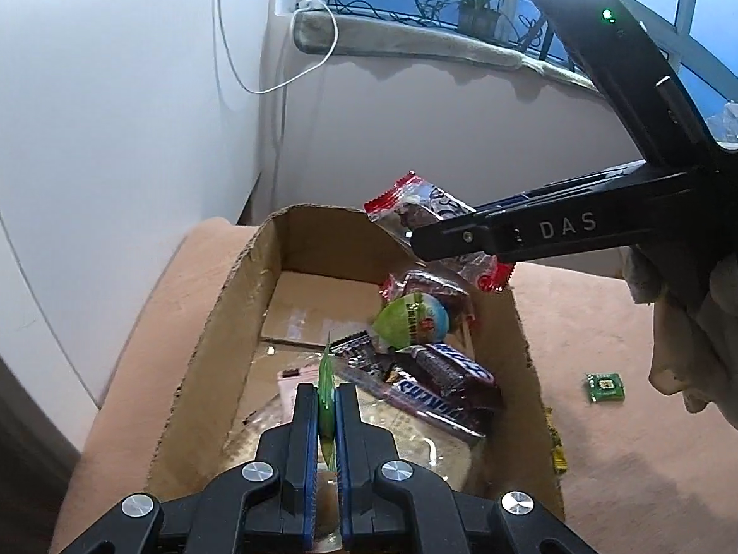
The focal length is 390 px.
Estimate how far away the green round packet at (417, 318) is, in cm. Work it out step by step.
Physical span ≈ 5.5 cm
Edges: (372, 327), (448, 313)
Span in pixels = sqrt((448 - 372)^2 + (327 - 313)^2) = 77 px
Distance from the camera = focal length * physical span / span in pixels = 390 * 5.5 / 77 = 27.9 cm
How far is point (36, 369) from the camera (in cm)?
15.2
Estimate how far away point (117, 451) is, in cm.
19.9
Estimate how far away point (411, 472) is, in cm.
7.8
